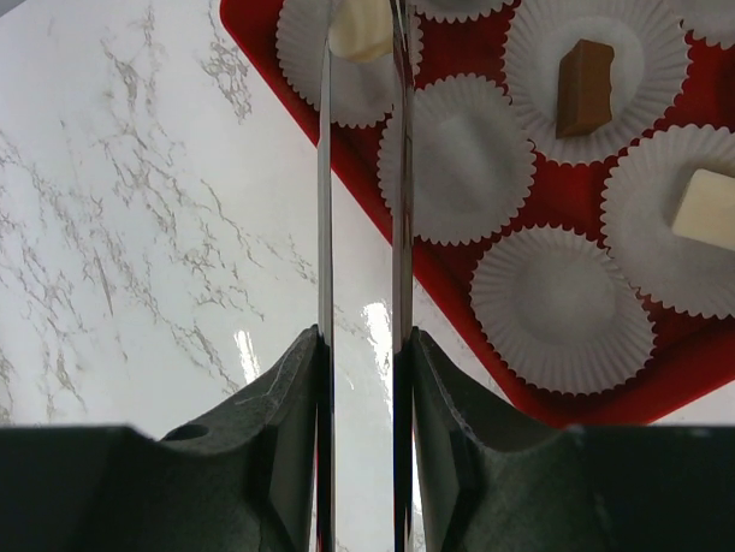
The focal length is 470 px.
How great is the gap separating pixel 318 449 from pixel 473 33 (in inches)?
7.50

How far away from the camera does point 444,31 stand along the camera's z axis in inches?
8.48

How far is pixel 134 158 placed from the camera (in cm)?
31.9

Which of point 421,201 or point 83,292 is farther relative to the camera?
point 83,292

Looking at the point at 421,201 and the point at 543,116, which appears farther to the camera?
the point at 421,201

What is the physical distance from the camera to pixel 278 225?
0.28 meters

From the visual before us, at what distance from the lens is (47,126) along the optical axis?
0.35 m

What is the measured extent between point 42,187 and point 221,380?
20.7cm

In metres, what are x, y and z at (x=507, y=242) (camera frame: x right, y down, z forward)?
(0.062, -0.015, 0.209)

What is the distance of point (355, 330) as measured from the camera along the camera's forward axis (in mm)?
275

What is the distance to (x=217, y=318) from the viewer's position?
31.1cm

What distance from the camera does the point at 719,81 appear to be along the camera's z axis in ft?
0.60

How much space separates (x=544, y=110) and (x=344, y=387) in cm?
18.4

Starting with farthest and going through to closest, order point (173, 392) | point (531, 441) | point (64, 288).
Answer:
1. point (64, 288)
2. point (173, 392)
3. point (531, 441)

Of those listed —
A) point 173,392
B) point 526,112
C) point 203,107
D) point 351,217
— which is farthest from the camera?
point 173,392

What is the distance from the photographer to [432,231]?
0.22m

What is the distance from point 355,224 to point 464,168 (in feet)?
0.24

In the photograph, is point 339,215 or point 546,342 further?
point 339,215

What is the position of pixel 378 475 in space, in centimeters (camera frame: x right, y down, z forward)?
(0.7, 12.0, 28.2)

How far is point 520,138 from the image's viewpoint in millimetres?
201

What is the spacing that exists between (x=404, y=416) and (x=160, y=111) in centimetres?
27.3

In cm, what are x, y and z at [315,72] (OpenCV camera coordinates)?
(-2.6, -10.3, 23.7)

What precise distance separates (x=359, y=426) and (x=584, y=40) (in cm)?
22.9
